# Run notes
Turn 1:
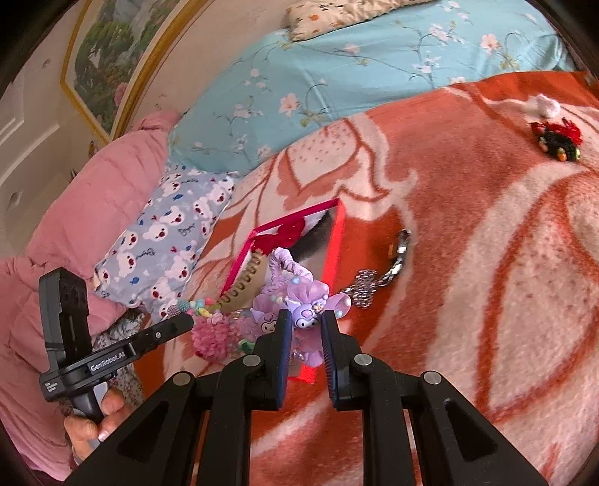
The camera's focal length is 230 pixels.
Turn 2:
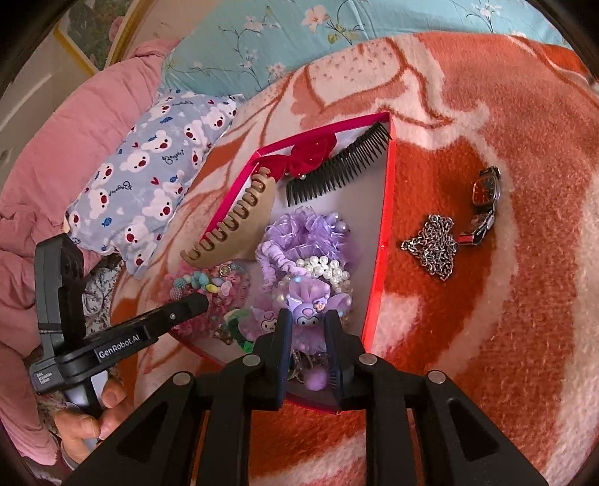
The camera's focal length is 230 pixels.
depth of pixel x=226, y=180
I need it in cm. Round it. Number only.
40

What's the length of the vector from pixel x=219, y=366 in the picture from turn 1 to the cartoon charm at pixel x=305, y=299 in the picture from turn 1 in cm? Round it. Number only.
27

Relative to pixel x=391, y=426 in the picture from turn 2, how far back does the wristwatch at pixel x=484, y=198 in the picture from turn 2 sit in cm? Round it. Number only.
9

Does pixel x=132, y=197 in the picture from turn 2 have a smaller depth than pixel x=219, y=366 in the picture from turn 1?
no

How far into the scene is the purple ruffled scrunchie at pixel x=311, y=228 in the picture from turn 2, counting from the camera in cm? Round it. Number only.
17

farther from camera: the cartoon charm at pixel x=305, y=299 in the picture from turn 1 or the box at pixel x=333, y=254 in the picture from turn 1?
box

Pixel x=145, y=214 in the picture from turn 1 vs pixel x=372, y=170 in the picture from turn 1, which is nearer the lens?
pixel x=372, y=170 in the picture from turn 1

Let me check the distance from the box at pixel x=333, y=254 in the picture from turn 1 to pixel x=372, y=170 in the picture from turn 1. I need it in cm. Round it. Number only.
23

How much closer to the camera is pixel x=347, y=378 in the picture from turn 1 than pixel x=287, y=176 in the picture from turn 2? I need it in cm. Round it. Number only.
20

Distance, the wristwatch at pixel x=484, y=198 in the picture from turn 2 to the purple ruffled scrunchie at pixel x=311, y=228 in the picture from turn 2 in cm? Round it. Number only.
15

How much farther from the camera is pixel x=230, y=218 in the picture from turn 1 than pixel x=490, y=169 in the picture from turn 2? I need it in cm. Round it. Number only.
55

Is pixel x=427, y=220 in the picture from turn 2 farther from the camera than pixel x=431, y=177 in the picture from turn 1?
no

